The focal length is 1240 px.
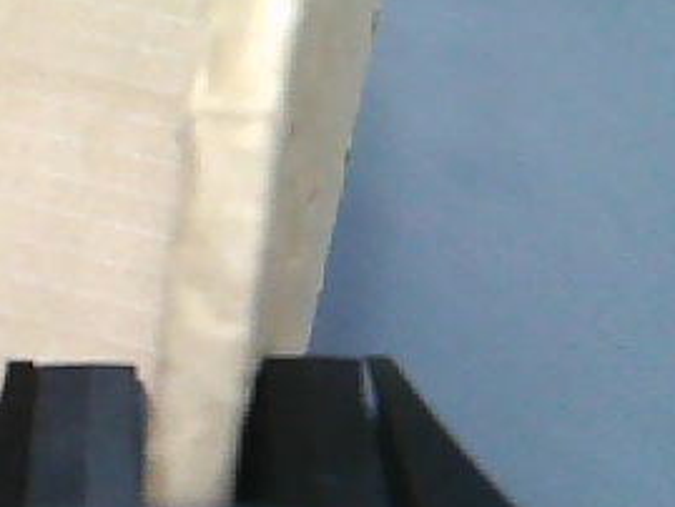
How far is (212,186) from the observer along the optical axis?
96 millimetres

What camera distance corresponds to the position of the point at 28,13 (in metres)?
0.28

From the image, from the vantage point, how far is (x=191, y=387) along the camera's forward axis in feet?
0.33

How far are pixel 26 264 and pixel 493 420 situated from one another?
35.6 cm

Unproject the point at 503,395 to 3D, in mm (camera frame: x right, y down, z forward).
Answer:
(76, 65, 604)

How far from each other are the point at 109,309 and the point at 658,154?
0.47m

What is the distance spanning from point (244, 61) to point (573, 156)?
595mm

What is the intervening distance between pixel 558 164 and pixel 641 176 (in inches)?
1.76

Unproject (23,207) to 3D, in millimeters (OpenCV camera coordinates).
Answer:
(-72, -10, 280)

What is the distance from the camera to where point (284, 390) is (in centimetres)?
10.6

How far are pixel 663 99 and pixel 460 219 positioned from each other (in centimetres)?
16.2

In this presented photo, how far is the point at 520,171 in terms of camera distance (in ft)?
2.16

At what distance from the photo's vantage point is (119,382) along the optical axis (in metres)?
0.10

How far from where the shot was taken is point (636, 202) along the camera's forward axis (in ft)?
2.20

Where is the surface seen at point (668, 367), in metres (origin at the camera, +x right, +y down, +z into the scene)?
(0.155, 0.052, 0.621)

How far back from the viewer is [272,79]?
0.10 m

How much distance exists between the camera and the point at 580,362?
2.039ft
